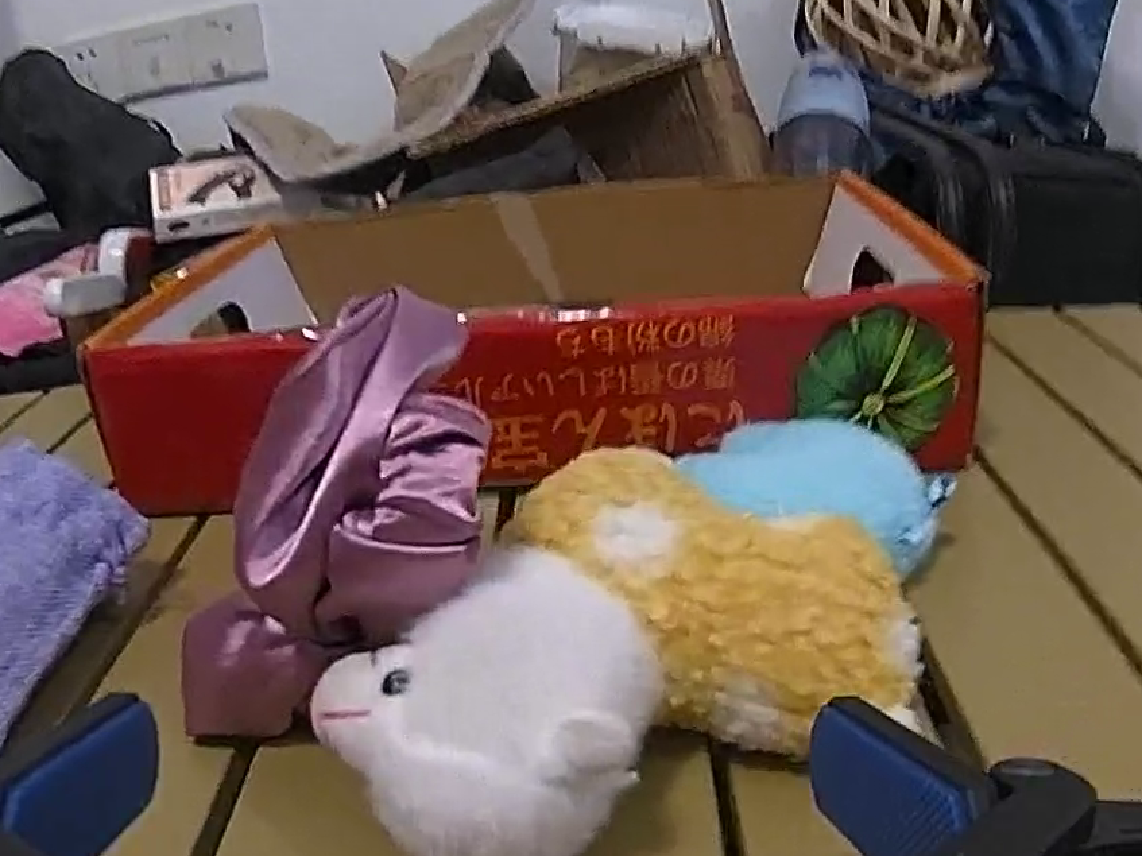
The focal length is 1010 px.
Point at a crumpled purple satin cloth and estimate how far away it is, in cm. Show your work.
Location: (349, 518)
Edges: (237, 491), (471, 575)
Span in pixels = √((471 - 237)² + (575 - 491)²) = 249 px
Physical span ≈ 5.4 cm
Distance from the camera = focal length × physical span / span in pixels = 1010 × 5.4 / 249 = 21.9 cm
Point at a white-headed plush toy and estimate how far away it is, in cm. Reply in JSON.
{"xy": [525, 734], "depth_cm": 17.9}
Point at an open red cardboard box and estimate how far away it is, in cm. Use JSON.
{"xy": [620, 372], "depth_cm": 33.2}
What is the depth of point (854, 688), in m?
0.205
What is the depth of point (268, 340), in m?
0.347
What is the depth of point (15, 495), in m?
0.300
